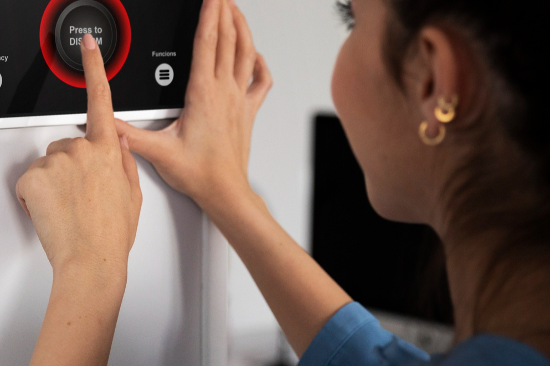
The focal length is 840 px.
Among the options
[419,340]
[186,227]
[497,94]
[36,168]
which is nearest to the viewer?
[497,94]

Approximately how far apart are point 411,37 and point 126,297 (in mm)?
305

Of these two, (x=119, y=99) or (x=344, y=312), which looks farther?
(x=344, y=312)

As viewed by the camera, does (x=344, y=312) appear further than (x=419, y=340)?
No

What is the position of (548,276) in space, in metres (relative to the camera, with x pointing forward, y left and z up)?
(0.51, -0.16, -0.05)

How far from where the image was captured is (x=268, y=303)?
0.79 metres

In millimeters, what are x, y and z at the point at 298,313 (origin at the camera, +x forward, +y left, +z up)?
(769, -21, -116)

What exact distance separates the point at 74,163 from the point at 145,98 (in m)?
0.09

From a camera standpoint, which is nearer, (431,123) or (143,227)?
(431,123)

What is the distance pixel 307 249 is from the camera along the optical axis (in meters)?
2.52

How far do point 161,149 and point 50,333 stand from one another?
0.53 feet

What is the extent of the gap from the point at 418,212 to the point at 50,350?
0.27 m

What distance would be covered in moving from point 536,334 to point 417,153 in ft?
0.45

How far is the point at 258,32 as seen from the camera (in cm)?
239

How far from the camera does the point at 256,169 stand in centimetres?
245

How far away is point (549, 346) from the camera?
0.50 meters

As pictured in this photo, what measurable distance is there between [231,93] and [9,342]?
26cm

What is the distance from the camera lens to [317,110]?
99.7 inches

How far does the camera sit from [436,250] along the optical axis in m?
0.80

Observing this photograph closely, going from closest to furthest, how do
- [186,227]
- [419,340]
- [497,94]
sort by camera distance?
[497,94], [186,227], [419,340]

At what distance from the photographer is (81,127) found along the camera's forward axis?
2.05ft

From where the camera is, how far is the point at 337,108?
2.05 feet

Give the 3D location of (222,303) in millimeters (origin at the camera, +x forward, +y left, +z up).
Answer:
(715, 45, -101)
